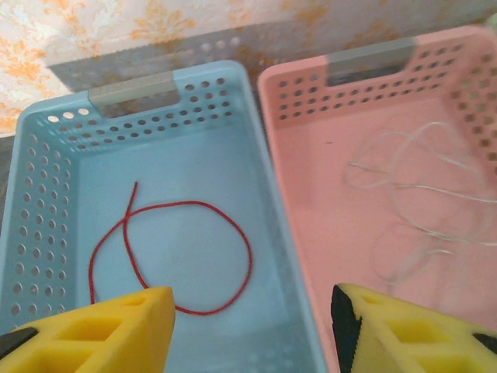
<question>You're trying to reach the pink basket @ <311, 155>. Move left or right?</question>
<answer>Looks like right.</answer>
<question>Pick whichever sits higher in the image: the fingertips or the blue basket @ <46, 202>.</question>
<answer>In the image, the blue basket @ <46, 202> appears higher than the fingertips.</answer>
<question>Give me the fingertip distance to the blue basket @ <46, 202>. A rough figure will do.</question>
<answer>Looks like 10 inches.</answer>
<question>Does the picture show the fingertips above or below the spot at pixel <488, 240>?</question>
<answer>In the picture, the fingertips are below the spot at pixel <488, 240>.</answer>
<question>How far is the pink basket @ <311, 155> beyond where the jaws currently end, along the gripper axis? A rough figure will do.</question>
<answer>Still 9 inches.</answer>
